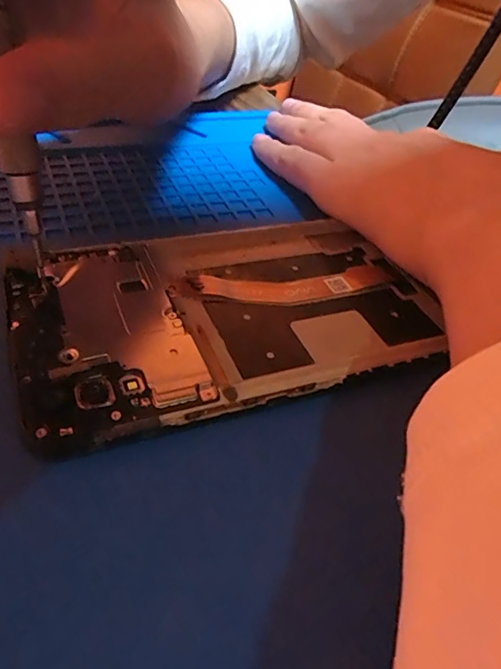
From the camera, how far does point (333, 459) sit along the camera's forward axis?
0.114 m

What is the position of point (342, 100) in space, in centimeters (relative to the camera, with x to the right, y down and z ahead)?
(15.3, -39.8, 84.3)

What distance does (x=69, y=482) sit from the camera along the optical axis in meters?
0.099

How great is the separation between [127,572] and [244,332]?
0.070 m

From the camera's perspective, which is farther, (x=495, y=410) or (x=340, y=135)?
(x=340, y=135)

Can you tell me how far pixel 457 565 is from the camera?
0.234 feet

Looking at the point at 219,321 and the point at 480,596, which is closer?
the point at 480,596

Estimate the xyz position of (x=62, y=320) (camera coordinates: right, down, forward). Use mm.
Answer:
(-49, -4, 123)

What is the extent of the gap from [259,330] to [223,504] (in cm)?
5.2

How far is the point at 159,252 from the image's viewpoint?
155 mm

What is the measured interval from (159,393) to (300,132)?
6.07 inches

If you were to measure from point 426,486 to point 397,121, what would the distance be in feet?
1.899

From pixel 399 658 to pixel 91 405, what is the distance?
73 mm

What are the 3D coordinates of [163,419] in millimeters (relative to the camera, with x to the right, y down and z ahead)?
(-20, 19, 110)

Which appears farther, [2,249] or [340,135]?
[340,135]

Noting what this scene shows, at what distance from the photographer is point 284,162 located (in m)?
0.203

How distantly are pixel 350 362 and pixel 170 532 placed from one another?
0.064 metres

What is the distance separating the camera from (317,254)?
17.3 cm

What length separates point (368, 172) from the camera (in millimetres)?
178

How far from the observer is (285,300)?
0.152 meters

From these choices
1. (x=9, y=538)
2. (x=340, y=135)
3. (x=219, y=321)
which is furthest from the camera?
(x=340, y=135)

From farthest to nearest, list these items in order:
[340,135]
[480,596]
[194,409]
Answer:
[340,135]
[194,409]
[480,596]

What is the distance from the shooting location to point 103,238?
0.167m
